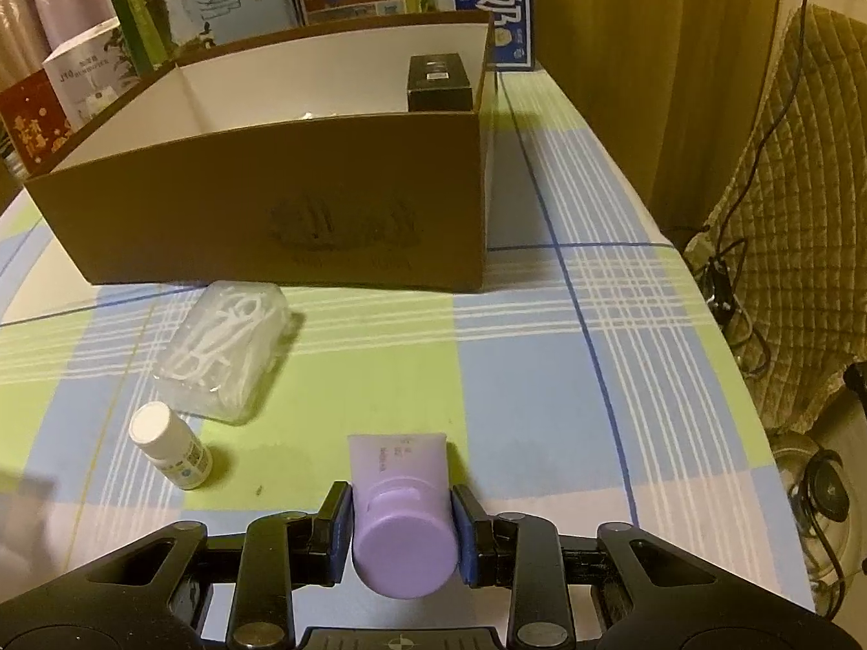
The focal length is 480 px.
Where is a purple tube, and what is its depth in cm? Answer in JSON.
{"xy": [406, 546], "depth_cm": 11.0}
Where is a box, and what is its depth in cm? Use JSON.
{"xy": [90, 70], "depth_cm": 42.2}
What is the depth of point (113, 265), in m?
0.329
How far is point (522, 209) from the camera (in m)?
0.333
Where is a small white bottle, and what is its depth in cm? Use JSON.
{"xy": [159, 432], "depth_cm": 20.1}
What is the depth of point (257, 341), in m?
0.264
